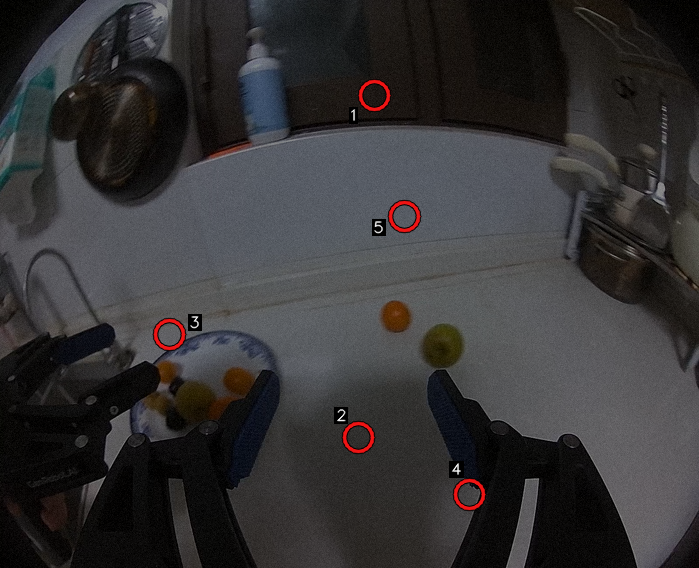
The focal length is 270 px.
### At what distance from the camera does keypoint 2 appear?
23.6cm

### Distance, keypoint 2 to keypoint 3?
37.0cm

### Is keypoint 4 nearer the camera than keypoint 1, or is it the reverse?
keypoint 4

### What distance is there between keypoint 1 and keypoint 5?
21.2cm

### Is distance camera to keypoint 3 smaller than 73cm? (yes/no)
yes

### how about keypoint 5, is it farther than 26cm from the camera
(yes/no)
yes

